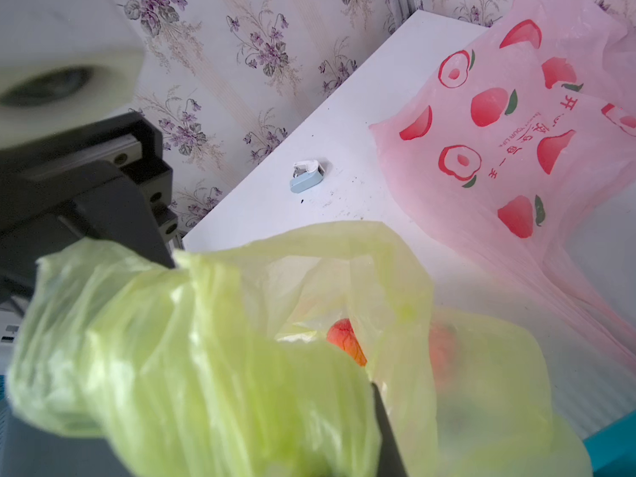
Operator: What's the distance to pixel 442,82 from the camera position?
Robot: 41.3 cm
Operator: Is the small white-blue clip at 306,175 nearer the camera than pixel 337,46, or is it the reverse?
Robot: The small white-blue clip at 306,175
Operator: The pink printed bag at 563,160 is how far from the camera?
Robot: 32.2 cm
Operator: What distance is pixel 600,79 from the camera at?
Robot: 31.9 cm
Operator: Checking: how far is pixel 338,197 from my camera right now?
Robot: 49.2 cm
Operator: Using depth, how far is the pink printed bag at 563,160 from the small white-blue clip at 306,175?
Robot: 38.4 cm
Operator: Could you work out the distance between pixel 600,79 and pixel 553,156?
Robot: 11.2 cm
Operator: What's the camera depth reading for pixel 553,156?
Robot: 32.4 cm
